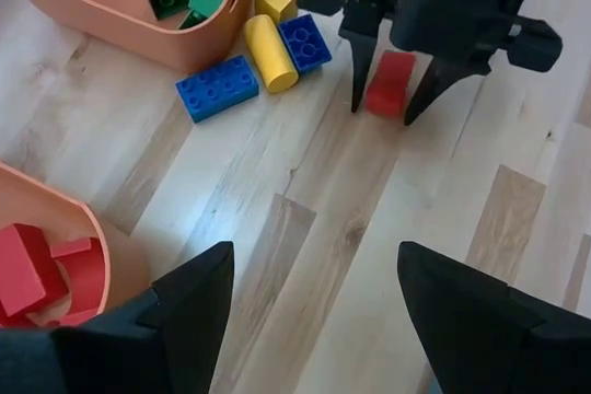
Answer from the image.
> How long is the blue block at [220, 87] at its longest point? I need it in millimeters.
I'd say 62 millimeters.
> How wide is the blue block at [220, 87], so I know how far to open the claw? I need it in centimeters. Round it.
I'd say 4 centimeters.
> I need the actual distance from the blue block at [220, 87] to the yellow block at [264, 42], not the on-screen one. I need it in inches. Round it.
Looks like 2 inches.
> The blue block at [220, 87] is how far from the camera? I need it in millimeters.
It's roughly 300 millimeters from the lens.
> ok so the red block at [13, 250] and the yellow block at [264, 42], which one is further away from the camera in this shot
The yellow block, I'd say.
